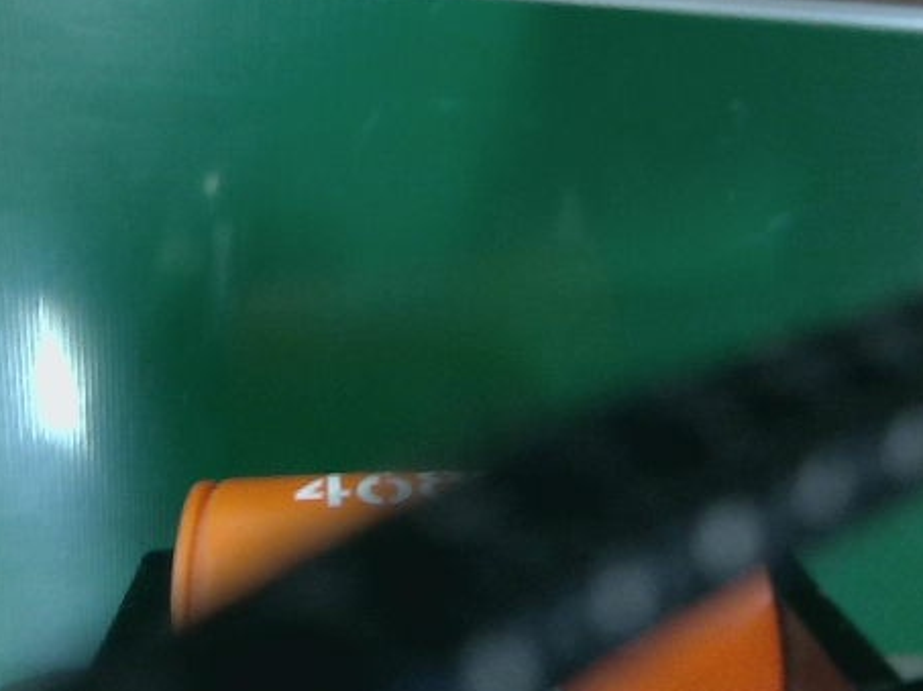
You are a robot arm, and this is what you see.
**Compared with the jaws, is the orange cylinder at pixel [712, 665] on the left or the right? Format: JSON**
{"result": "right"}

